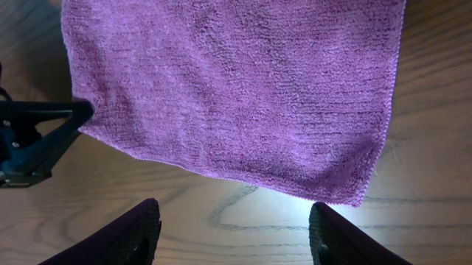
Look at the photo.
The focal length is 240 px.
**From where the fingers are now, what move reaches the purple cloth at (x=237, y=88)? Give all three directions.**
0.2 cm to the right; 2.3 cm up; 11.7 cm forward

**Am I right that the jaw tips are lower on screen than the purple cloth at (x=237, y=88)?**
yes

